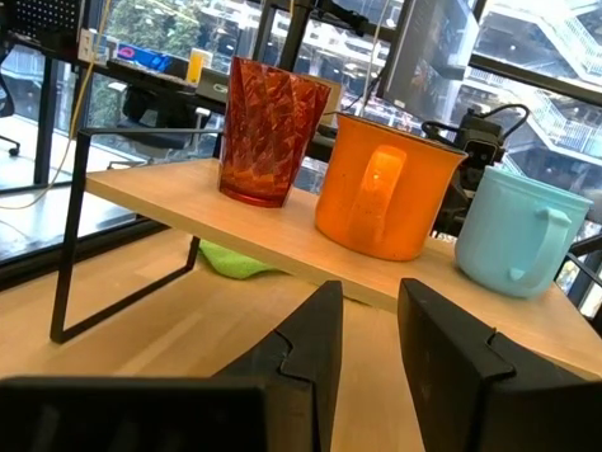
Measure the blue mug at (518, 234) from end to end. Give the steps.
True size ~ 9.4 cm
Opposite edges: (496, 291), (540, 182)
Size in pixels = sqrt((540 - 496)**2 + (291 - 182)**2) = 118 px
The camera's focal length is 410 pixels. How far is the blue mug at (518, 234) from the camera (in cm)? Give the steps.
Distance = focal length * true size / size in pixels = 410 * 9.4 / 118 = 32.7 cm
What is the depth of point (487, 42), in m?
3.145
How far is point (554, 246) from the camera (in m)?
0.302
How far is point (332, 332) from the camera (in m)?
0.074
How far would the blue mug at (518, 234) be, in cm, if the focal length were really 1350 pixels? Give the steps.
Distance = focal length * true size / size in pixels = 1350 * 9.4 / 118 = 107.5 cm
